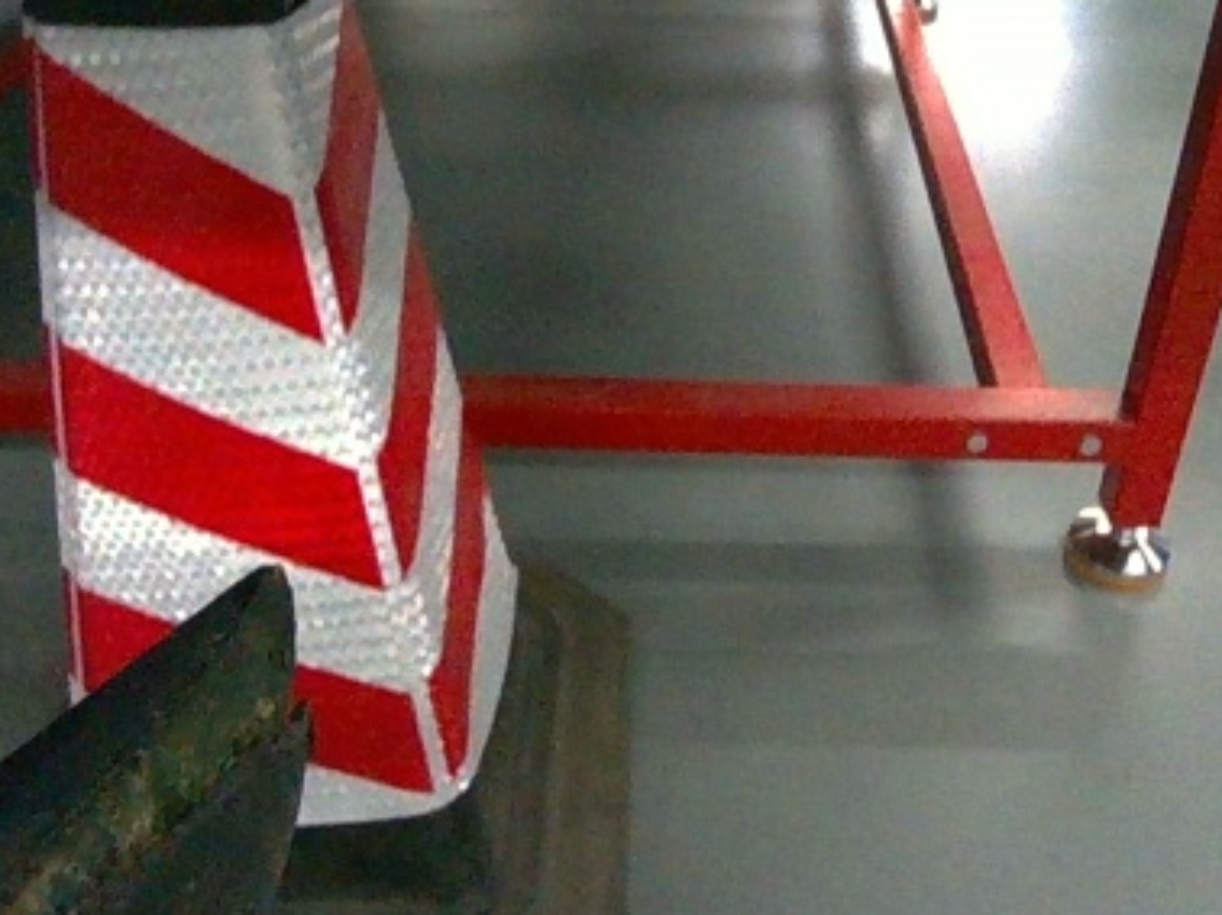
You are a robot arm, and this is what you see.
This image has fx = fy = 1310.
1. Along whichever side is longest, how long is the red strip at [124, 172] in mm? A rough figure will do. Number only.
122
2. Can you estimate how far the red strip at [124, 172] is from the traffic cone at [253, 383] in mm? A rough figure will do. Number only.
104
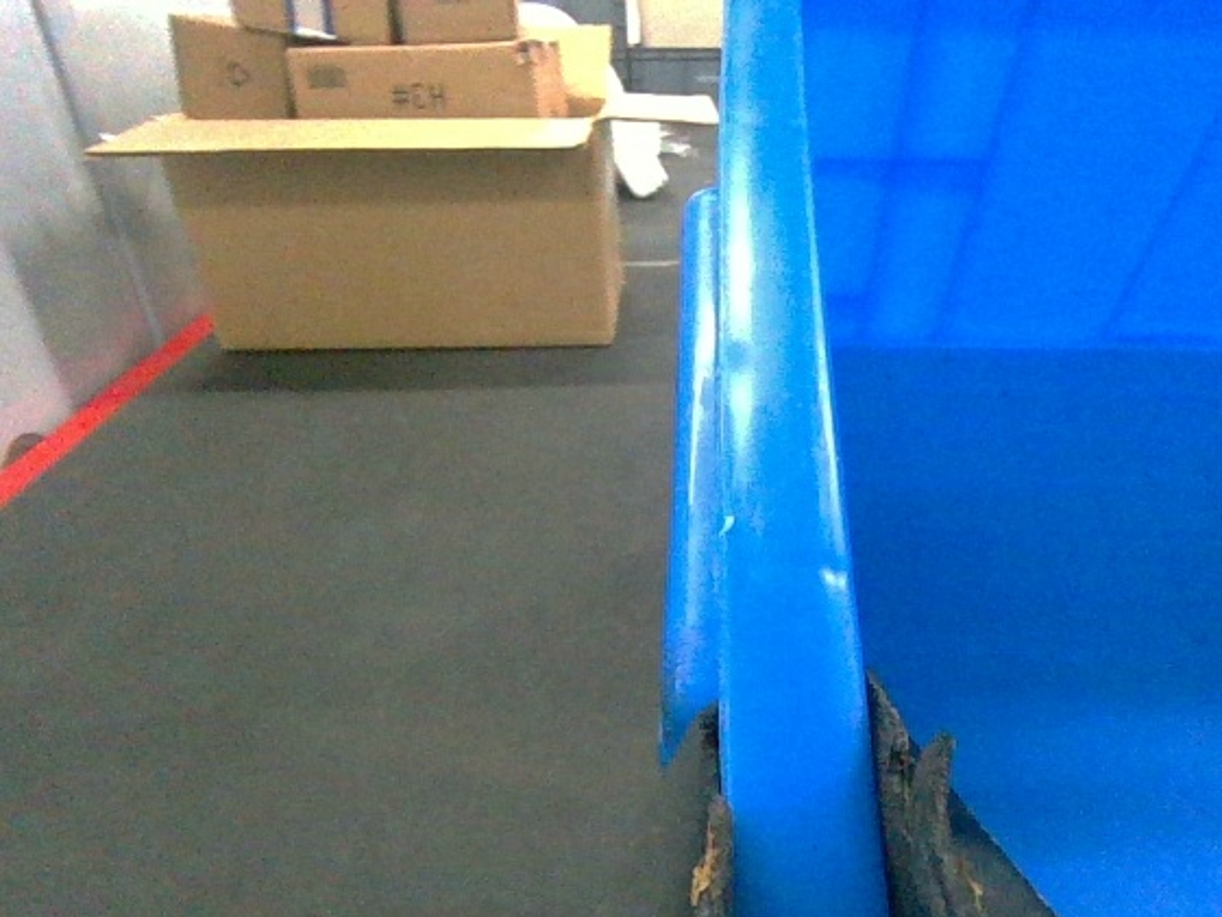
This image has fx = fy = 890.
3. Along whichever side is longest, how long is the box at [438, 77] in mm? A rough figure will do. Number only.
281
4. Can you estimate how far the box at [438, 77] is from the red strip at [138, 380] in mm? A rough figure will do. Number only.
468
